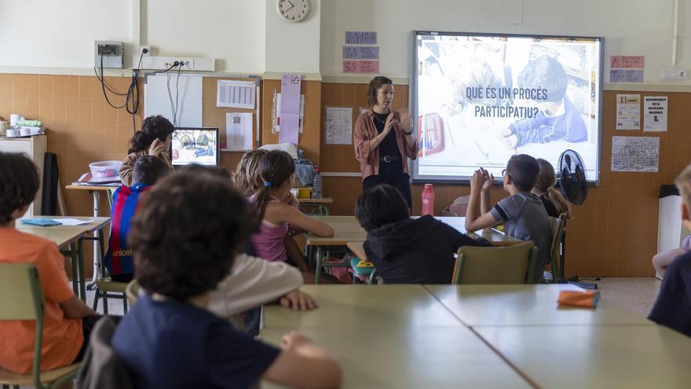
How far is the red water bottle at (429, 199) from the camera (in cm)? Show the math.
Opposite edges: (428, 183), (427, 215)
True size ~ 22.0 cm
Size in the image = sqrt((428 - 427)**2 + (215 - 183)**2) = 32 px
Focal length ~ 730 px
Depth = focal length * true size / size in the image = 730 * 22.0 / 32 = 501.9 cm
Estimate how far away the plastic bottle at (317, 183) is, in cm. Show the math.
Opposite edges: (318, 167), (317, 198)
True size ~ 25.3 cm
Size in the image = sqrt((318 - 317)**2 + (198 - 167)**2) = 31 px
Depth = focal length * true size / size in the image = 730 * 25.3 / 31 = 595.8 cm
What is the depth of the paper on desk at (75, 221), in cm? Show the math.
Opposite edges: (52, 220), (93, 221)
True size ~ 21.7 cm
Size in the image = sqrt((93 - 52)**2 + (221 - 220)**2) = 41 px
Depth = focal length * true size / size in the image = 730 * 21.7 / 41 = 386.4 cm
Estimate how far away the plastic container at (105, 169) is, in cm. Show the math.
Opposite edges: (88, 166), (121, 164)
True size ~ 26.4 cm
Size in the image = sqrt((121 - 88)**2 + (166 - 164)**2) = 33 px
Depth = focal length * true size / size in the image = 730 * 26.4 / 33 = 584.0 cm
